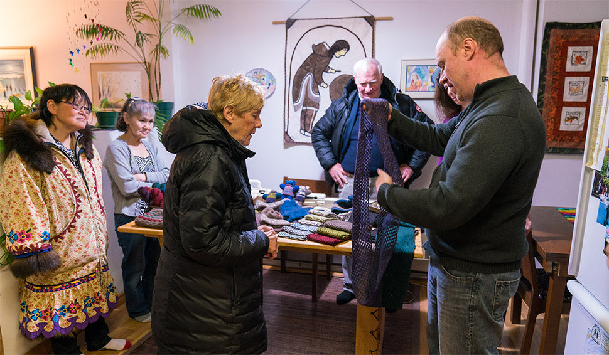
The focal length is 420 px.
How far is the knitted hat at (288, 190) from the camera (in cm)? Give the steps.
Edges: (279, 187), (299, 187)
True size ≈ 13.6 cm
Size in the image = 299 - 279 = 20 px
Distance from the camera = focal length · true size / size in the image = 420 · 13.6 / 20 = 285.6 cm
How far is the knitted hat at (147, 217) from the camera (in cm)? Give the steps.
Edges: (134, 219), (162, 219)
True size ≈ 16.3 cm
Size in the image = 162 - 134 = 28 px
Distance from the camera = focal length · true size / size in the image = 420 · 16.3 / 28 = 244.5 cm
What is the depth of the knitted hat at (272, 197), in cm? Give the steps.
Edges: (263, 199), (281, 193)
True size ≈ 12.3 cm
Size in the image = √((281 - 263)² + (199 - 193)²) = 19 px
Distance from the camera = focal length · true size / size in the image = 420 · 12.3 / 19 = 271.9 cm
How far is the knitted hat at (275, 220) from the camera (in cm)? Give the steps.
Edges: (260, 212), (289, 224)
True size ≈ 18.4 cm
Size in the image = √((289 - 260)² + (224 - 212)²) = 31 px
Distance from the camera = focal length · true size / size in the image = 420 · 18.4 / 31 = 249.3 cm
